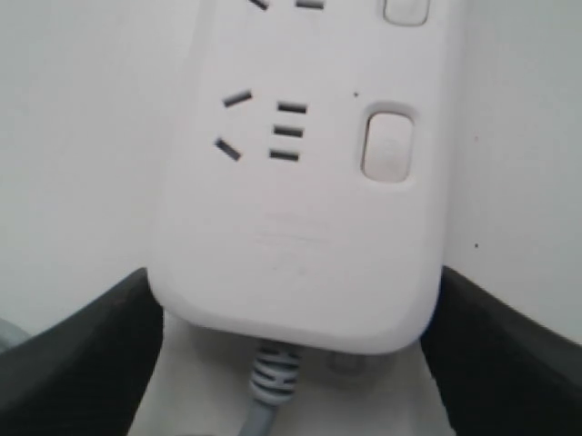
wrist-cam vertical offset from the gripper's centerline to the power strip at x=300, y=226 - 31 mm up.
